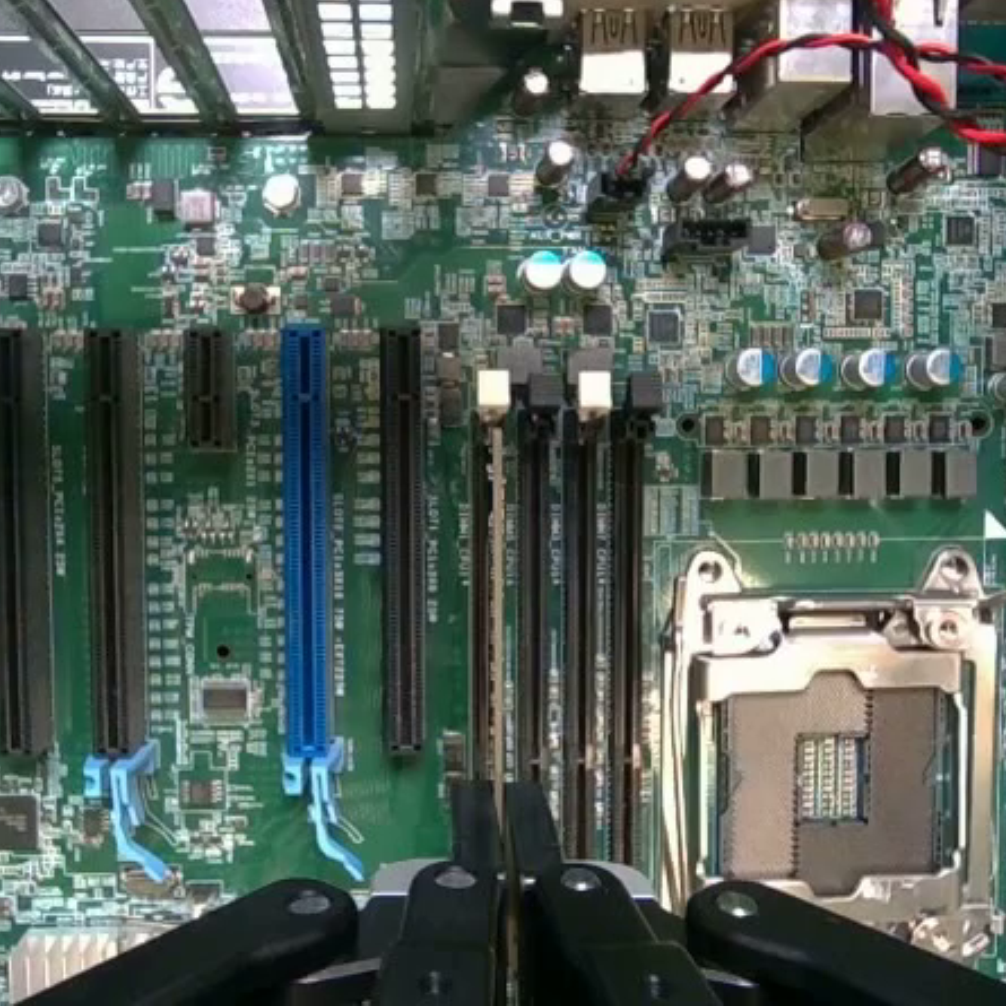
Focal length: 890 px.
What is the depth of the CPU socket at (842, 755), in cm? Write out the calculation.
Physical span ~ 6.9 cm
Edge pixels: (695, 758), (993, 753)
Span in pixels = sqrt((993 - 695)**2 + (758 - 753)**2) = 298 px
Distance = focal length * physical span / span in pixels = 890 * 6.9 / 298 = 20.6 cm
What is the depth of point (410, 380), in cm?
19.0
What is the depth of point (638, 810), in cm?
19.8
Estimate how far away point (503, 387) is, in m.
0.18
